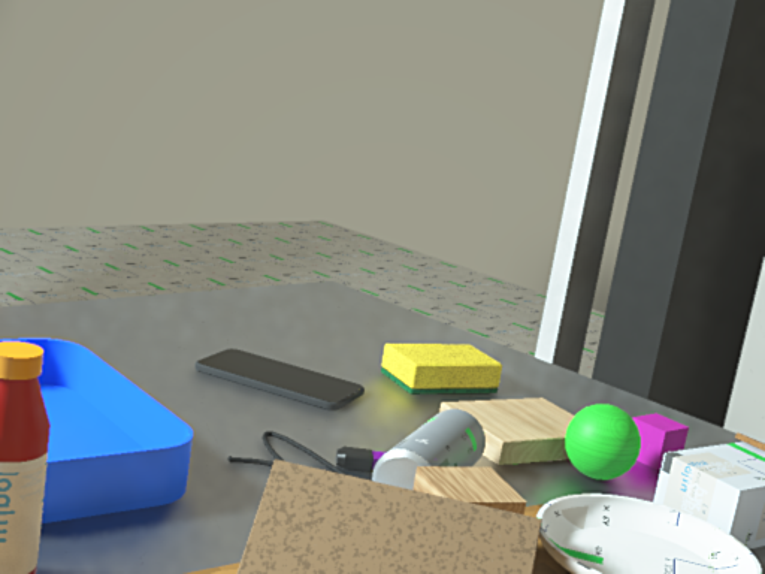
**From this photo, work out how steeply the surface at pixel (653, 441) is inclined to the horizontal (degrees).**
90

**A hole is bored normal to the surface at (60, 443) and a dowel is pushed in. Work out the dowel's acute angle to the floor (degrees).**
90

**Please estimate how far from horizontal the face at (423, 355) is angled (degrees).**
0

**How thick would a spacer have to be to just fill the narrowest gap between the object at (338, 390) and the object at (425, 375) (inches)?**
2.1

